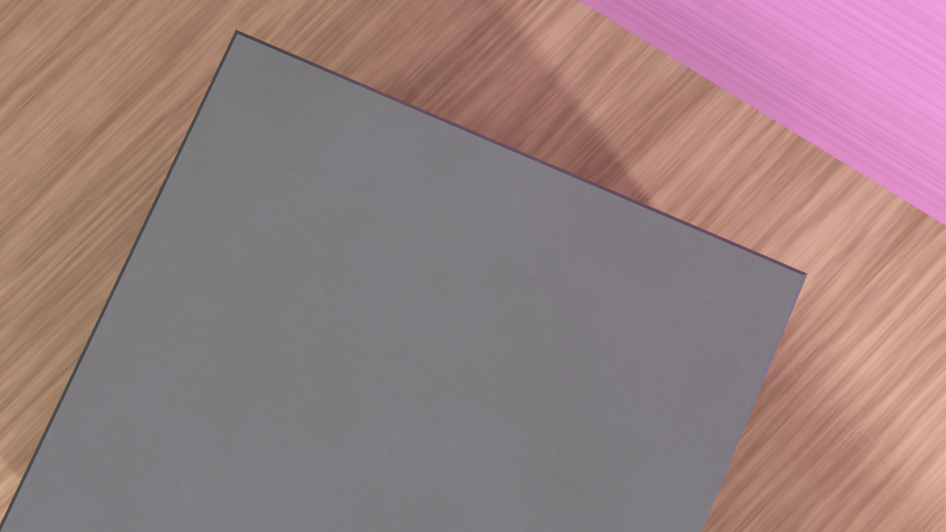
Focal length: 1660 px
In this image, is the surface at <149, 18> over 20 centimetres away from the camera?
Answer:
Yes.
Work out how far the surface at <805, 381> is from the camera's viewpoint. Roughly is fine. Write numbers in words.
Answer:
Thirty-seven centimetres.
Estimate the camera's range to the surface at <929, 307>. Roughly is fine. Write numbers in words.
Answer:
Thirty-seven centimetres.
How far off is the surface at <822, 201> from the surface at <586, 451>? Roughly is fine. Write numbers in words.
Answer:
Eleven centimetres.
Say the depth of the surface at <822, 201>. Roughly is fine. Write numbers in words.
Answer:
Thirty-eight centimetres.
